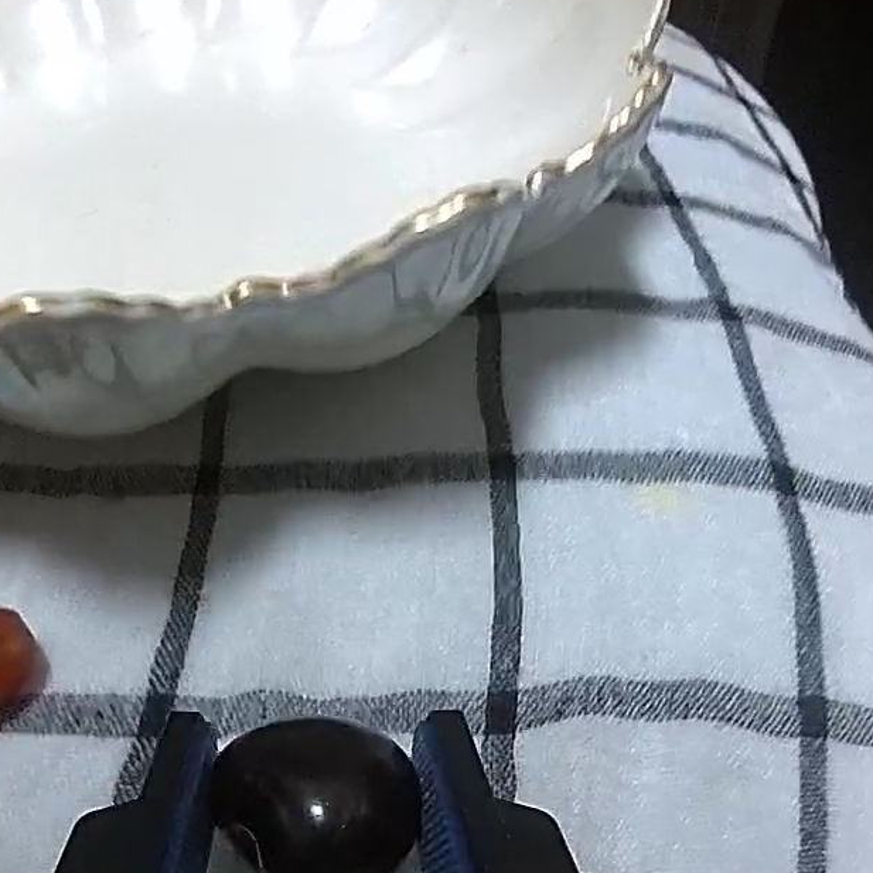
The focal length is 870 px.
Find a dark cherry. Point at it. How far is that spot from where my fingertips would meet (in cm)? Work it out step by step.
Where the fingertips would meet: at (320, 742), depth ≈ 12.9 cm
Dark cherry: at (317, 815), depth ≈ 10.8 cm
Forward = object depth - fingertip depth = 10.8 - 12.9 = -2.1 cm
Right of the fingertips ≈ -0.1 cm
Down from the fingertips ≈ 0.4 cm
Total distance = √(forward² + right² + down²) = √((-2.1)² + (-0.1)² + 0.4²) = 2.1 cm
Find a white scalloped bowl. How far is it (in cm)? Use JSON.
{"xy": [88, 306], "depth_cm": 11.2}
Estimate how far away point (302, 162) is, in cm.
24.2
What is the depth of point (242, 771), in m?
0.114
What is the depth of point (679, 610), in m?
0.153
